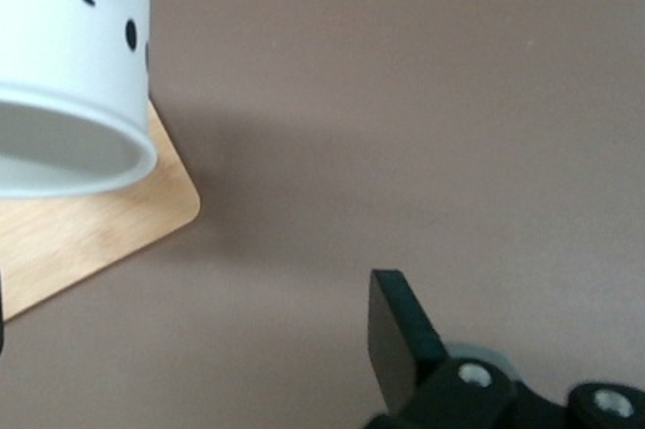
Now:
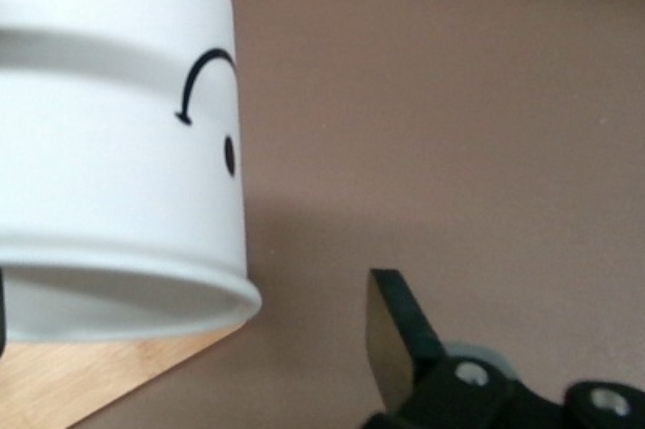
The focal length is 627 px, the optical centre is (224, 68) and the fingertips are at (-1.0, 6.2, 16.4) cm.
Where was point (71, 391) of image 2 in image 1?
[39, 272]
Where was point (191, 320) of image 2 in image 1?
[107, 176]
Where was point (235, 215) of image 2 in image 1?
[136, 81]
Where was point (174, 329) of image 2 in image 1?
[96, 186]
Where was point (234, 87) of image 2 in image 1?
out of view
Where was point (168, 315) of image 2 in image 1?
[88, 171]
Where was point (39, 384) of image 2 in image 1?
[11, 266]
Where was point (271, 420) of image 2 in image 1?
[220, 309]
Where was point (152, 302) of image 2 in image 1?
[71, 157]
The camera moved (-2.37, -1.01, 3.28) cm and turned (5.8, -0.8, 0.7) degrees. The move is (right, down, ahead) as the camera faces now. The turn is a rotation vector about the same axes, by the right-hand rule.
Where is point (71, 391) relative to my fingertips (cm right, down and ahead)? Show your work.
Match in image 1: (39, 272)
Lens distortion: small
With the camera's turn undone = (39, 272) rotated by (-5.8, 0.8, -0.7) degrees = (44, 346)
Shift in y = 346 - 391 = -45 px
Pixels from centre = 346 - 68 = 278 px
Depth = (focal length * move down - pixels from centre * move ahead) / shift = (627 * (-1.01) - 278 * 3.28) / (-45) = (-633.27 - 911.84) / (-45) = -1545.11 / (-45) = 34.3 cm
Right of the camera: about -8.4 cm
Down from the camera: about 17.9 cm
From the fingertips = (right, down, depth) - fingertips = (-8.4, 17.9, 34.3) - (-1.0, 6.2, 16.4) = (-7.4, 11.7, 17.9) cm
Between the fingers? no
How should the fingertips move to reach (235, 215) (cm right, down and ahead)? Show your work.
Match in image 1: (136, 81)
Lens distortion: small
With the camera's turn undone = (136, 81) rotated by (-5.8, 0.8, -0.7) degrees = (145, 146)
Shift in x = 145 - 235 = -90 px
Pixels from centre = 145 - 224 = -79 px
Depth = (focal length * move right - pixels from centre * move ahead) / shift = (627 * (-2.37) - (-79) * 3.28) / (-90) = (-1485.99 - (-259.12)) / (-90) = -1226.87 / (-90) = 13.6 cm
Right of the camera = (x - centre x) * depth / focal length = (235 - 224) * 13.6 / 627 = 0.2 cm
Down from the camera = (y - centre y) * depth / focal length = (215 - 68) * 13.6 / 627 = 3.2 cm
From the fingertips = (right, down, depth) - fingertips = (0.2, 3.2, 13.6) - (-1.0, 6.2, 16.4) = (1.2, -3.0, -2.8) cm
Between the fingers? no
